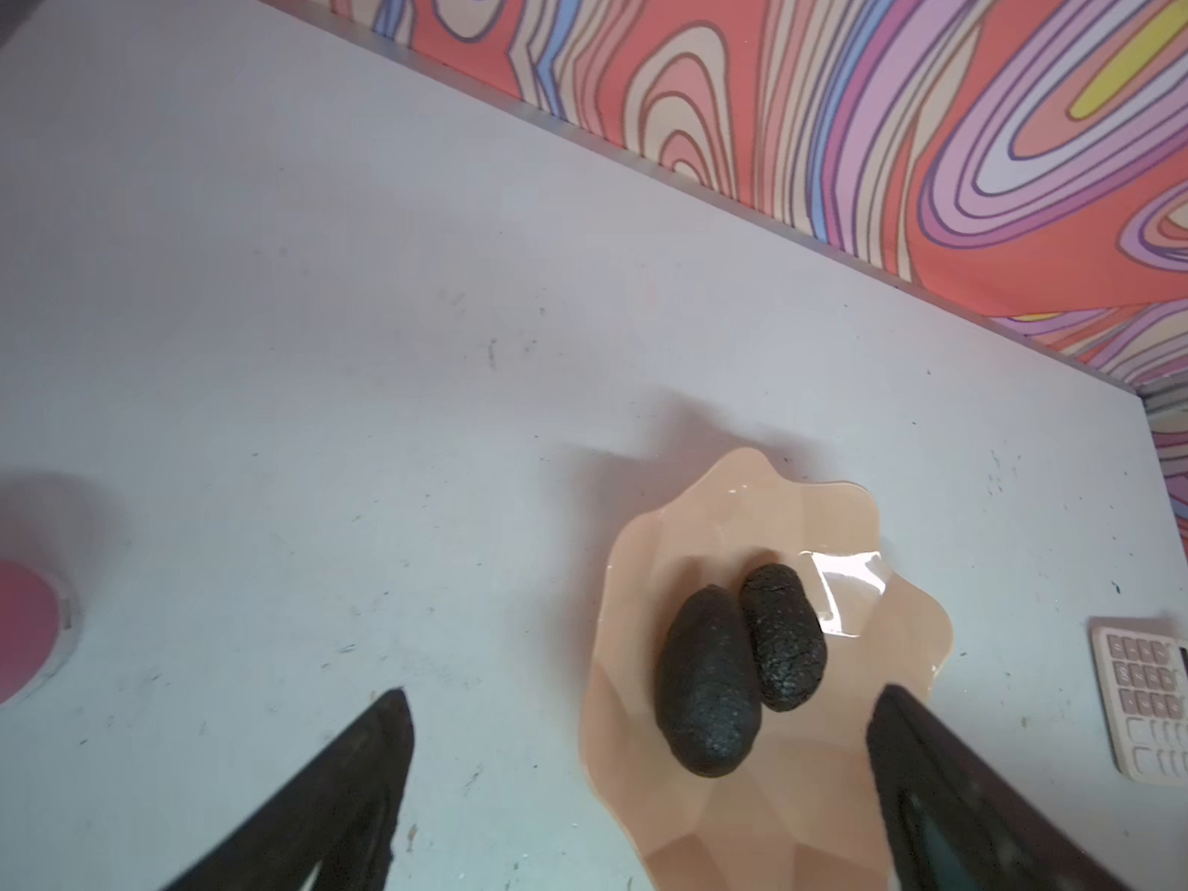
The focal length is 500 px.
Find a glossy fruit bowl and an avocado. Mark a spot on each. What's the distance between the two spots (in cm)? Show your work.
Glossy fruit bowl: pixel (780, 827), depth ≈ 30.2 cm
Avocado: pixel (706, 677), depth ≈ 27.5 cm
Difference across the image ≈ 10.8 cm
Depth difference = 30.2 − 27.5 = 2.7 cm
Straight-line distance = √(difference across the image² + depth difference²) = √(10.8² + 2.7²) = 11.1 cm
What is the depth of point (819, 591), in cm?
37.2
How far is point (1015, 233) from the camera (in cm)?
51.7
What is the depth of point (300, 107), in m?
0.354
